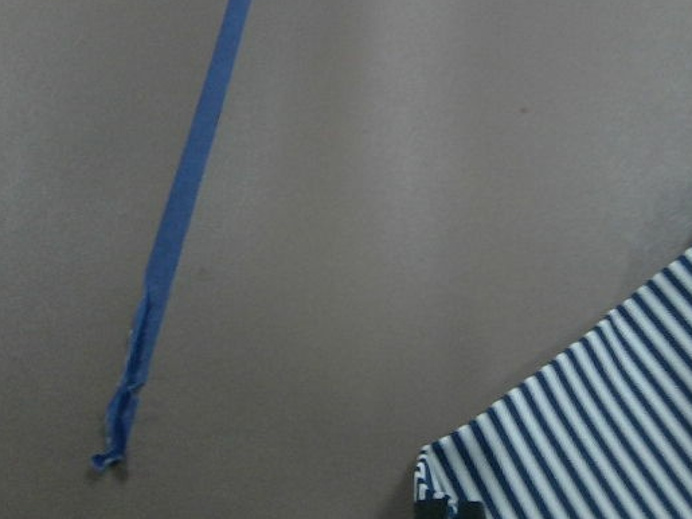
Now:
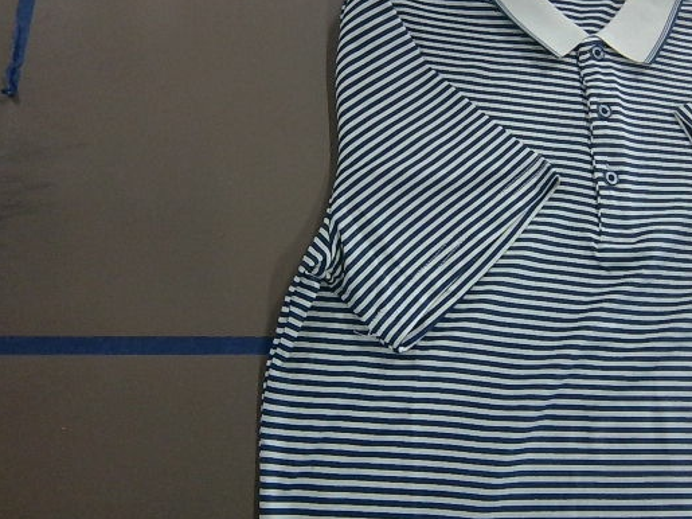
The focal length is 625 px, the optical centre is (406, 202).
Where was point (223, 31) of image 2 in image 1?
[537, 299]
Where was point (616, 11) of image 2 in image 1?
out of view
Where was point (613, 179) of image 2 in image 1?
out of view
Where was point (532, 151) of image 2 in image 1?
out of view
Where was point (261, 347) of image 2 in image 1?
out of view
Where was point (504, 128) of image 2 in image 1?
out of view
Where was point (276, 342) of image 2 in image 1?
out of view
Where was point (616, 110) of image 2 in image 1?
out of view
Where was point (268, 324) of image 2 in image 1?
out of view
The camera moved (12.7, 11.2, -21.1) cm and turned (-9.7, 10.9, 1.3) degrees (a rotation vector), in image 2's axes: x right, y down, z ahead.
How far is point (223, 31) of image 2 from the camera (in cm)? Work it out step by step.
Same point in image 1: (537, 299)
Lens distortion: small
Without the rotation = (537, 299) rotated by (9.7, -10.9, -1.3) degrees = (416, 190)
Shift in x = 416 - 223 = 193 px
Pixels from centre = 416 - 406 = 10 px
Depth = (focal length * move right - pixels from centre * move ahead) / shift = (625 * 12.7 - 10 * (-21.1)) / 193 = (7937.5 - (-211)) / 193 = 8148.5 / 193 = 42.2 cm
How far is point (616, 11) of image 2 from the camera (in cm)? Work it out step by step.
Same point in image 1: out of view, so can't triangulate
Estimated depth: about 49.4 cm
